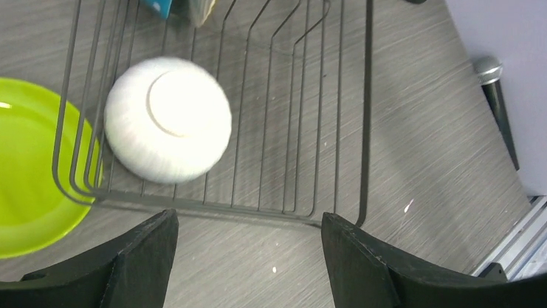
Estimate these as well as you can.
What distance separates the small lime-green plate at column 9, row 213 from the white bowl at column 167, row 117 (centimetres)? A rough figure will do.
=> 16 centimetres
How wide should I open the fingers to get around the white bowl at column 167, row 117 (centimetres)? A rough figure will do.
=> 10 centimetres
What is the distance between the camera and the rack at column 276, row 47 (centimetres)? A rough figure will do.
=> 41 centimetres
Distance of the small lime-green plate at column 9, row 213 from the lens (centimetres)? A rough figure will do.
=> 27 centimetres
